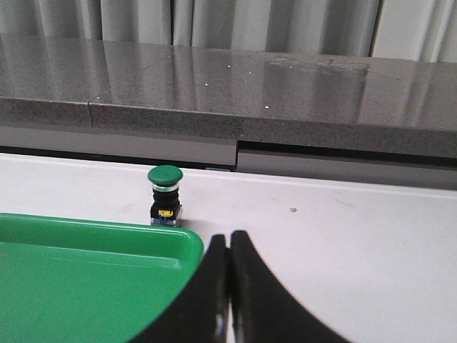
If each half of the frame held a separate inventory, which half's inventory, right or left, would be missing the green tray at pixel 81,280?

right

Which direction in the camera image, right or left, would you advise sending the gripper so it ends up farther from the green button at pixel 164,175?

right

